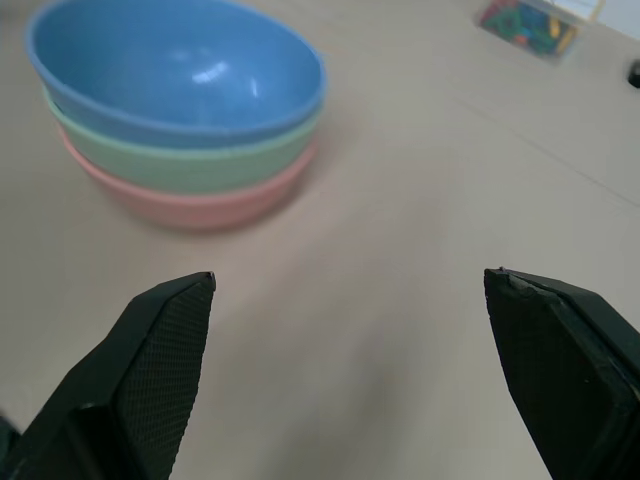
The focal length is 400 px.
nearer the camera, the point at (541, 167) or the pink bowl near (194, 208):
pink bowl near (194, 208)
